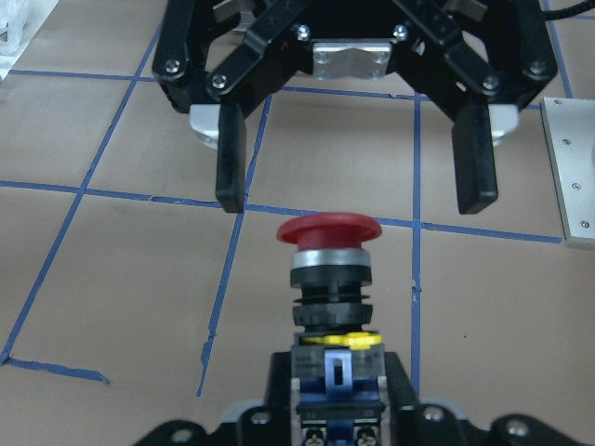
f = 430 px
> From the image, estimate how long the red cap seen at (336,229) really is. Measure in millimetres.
36 millimetres
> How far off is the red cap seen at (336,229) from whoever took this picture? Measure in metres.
0.146 metres
